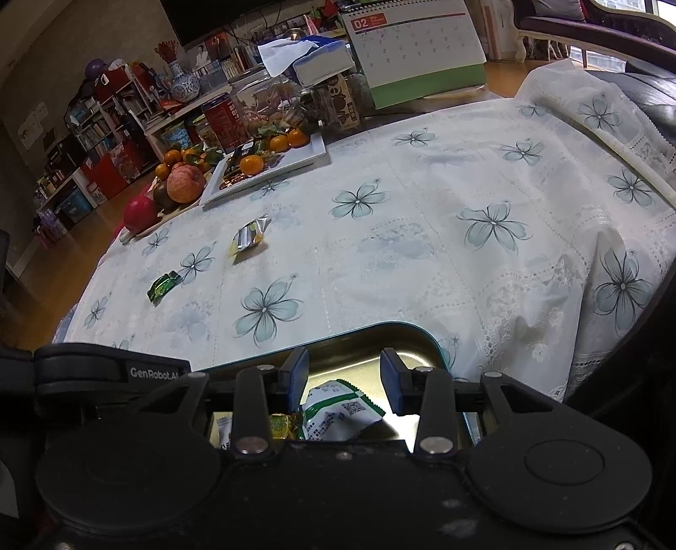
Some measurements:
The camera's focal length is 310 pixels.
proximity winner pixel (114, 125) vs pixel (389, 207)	Pixel (389, 207)
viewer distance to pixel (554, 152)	0.32 m
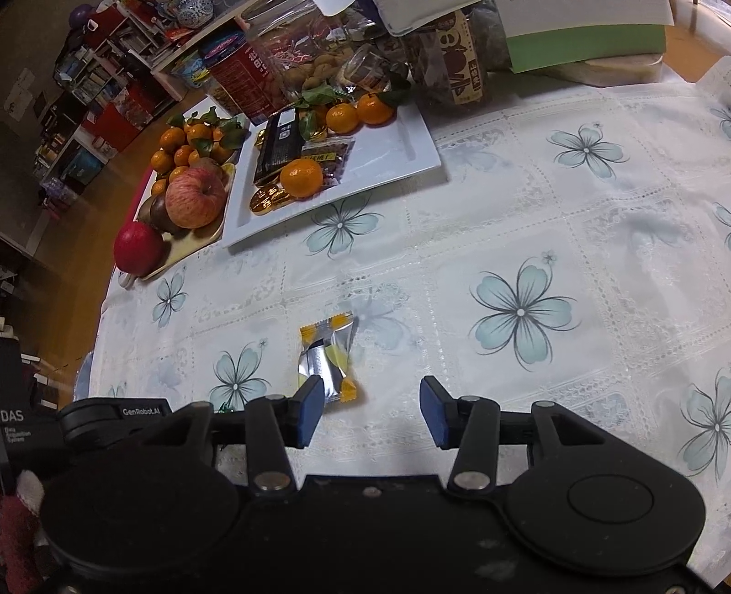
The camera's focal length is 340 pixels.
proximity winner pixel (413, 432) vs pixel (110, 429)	Pixel (110, 429)
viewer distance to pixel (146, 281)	0.42 m
